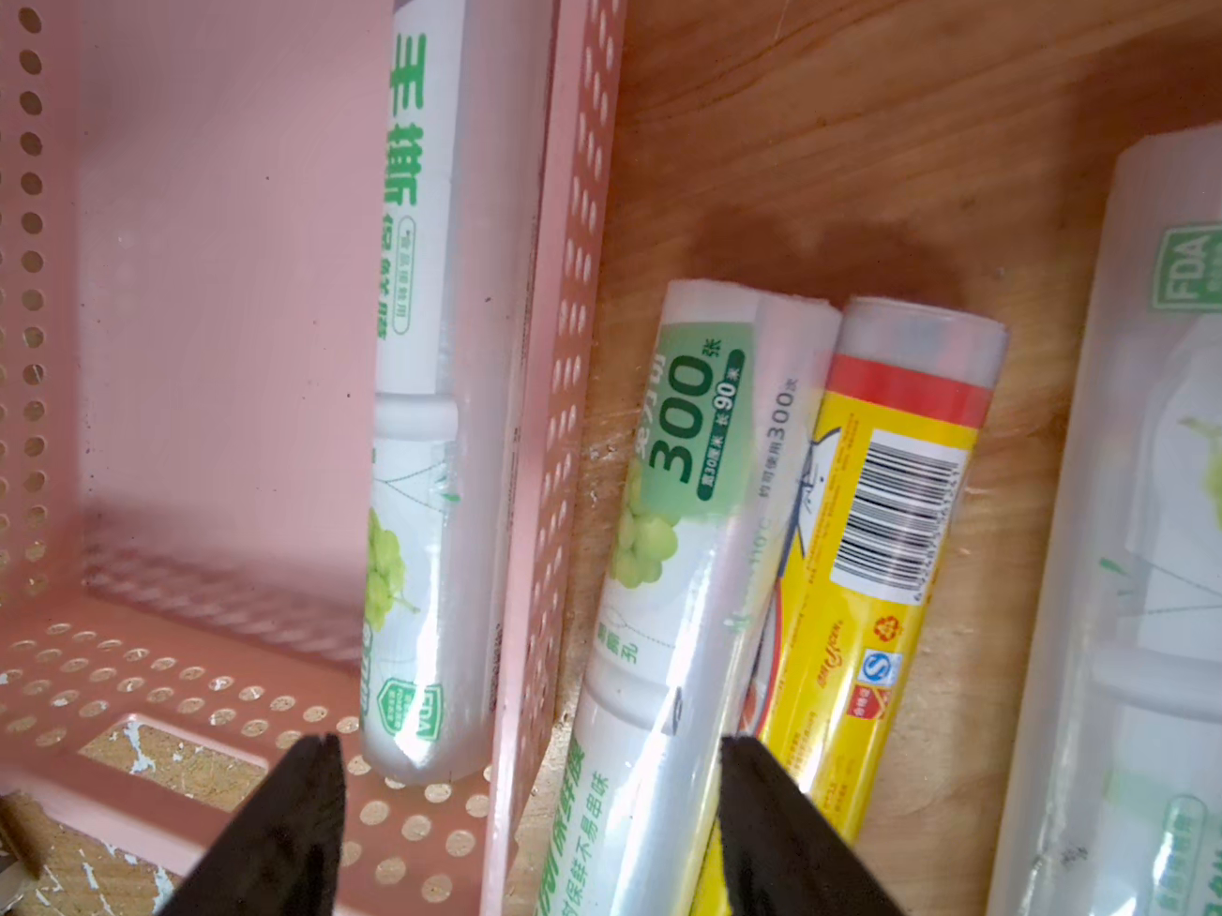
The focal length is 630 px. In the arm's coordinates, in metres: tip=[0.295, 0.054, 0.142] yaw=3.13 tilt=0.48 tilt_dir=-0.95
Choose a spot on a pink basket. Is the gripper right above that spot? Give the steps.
Pink basket: at (101, 50)
Spot straight below the gripper: (637, 588)
Gap right in the picture ≈ -0.234 m
Gap up in the picture ≈ 0.180 m
Picture right, in the arm's axes = (cos(yaw), sin(yaw)) = (cos(3.13), sin(3.13)) = (-1.000, 0.012)
Picture up, in the arm's axes = (-sin(yaw), cos(yaw)) = (-0.012, -1.000)
Move = gap right · picture right + gap up · picture up = -0.234 · (-1.000, 0.012) + 0.180 · (-0.012, -1.000) = (0.232, -0.183) m
Goal = tip + move = (0.295, 0.054) + (0.232, -0.183) = (0.527, -0.129) m
Length of the move = √(0.232² + (-0.183)²) = 0.295 m
Lined up (within 0.02 m)? 0.295 ≥ 0.02, so no
